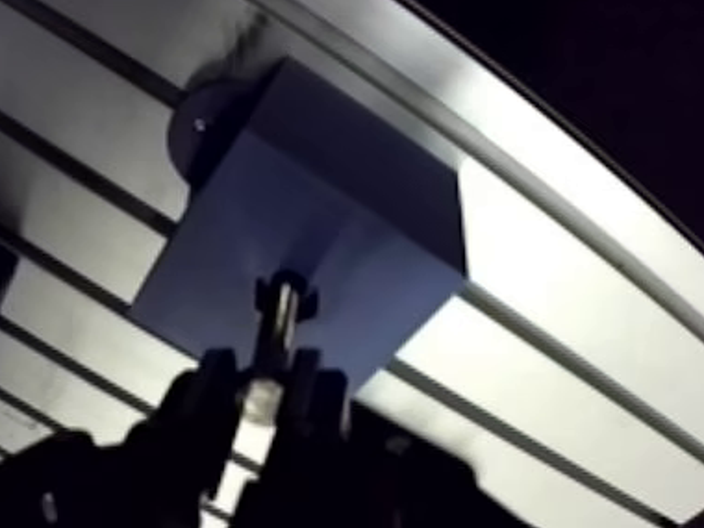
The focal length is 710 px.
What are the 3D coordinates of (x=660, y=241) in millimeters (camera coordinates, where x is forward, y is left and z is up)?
(261, -121, 10)

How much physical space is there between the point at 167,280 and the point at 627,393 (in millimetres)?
221

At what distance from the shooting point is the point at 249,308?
20.7cm

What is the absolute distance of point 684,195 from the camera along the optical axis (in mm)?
1251

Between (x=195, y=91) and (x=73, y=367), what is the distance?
0.164 metres

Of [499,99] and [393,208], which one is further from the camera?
[499,99]

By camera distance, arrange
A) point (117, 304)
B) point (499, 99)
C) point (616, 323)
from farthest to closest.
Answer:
point (117, 304), point (616, 323), point (499, 99)

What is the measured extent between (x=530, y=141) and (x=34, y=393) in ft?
0.881

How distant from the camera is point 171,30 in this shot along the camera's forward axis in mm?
234

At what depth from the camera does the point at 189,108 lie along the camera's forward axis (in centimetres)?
24.1

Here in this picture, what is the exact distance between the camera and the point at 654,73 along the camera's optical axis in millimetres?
1133

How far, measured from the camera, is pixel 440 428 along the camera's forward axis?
325mm

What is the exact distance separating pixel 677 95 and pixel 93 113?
1.147m

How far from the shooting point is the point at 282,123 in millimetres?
194

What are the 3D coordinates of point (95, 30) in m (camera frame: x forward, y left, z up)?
(0.235, 0.093, 0.085)

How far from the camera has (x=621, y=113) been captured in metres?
1.184

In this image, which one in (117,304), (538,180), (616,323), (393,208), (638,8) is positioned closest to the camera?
(393,208)

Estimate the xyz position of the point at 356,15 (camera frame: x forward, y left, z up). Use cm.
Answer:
(22.7, -0.1, 8.3)

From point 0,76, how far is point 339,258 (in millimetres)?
161

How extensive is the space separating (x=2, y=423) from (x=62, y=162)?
0.561 feet

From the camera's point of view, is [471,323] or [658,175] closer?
[471,323]

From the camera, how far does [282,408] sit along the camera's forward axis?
0.147m
